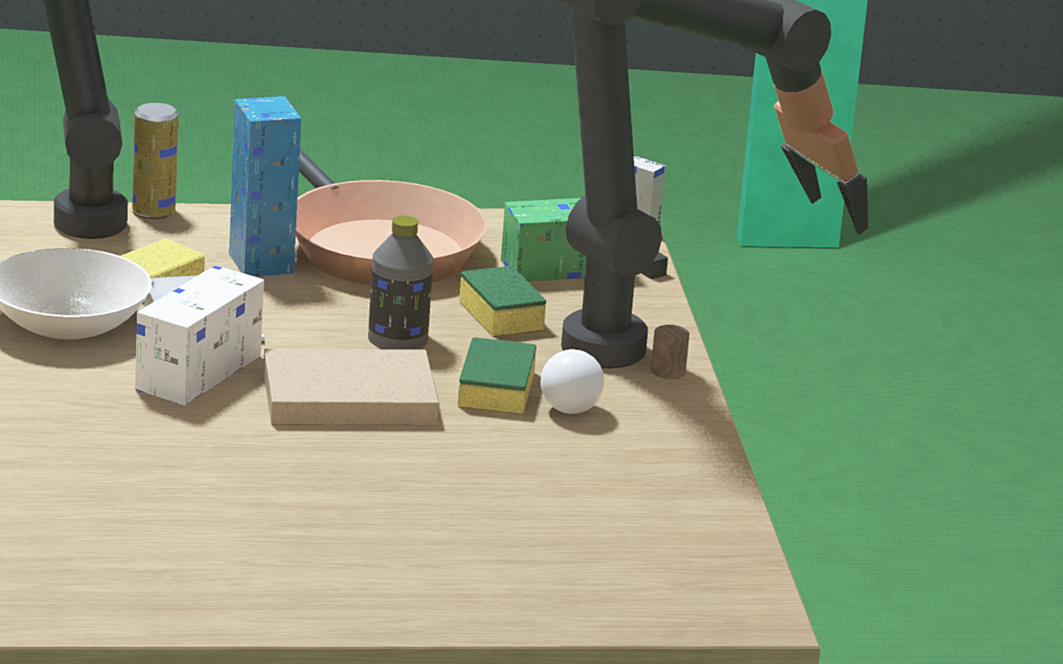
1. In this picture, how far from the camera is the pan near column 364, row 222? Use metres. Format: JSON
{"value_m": 4.45}
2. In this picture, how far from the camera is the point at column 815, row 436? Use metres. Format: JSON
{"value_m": 6.07}
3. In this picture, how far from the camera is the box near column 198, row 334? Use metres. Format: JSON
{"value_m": 3.96}
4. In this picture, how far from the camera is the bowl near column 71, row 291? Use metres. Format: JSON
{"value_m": 4.20}
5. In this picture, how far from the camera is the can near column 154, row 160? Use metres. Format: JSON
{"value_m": 4.39}
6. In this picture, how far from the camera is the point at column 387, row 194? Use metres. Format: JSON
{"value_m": 4.47}
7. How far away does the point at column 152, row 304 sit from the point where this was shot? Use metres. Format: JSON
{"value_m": 3.98}
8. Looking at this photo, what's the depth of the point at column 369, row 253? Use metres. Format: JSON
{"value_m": 4.37}
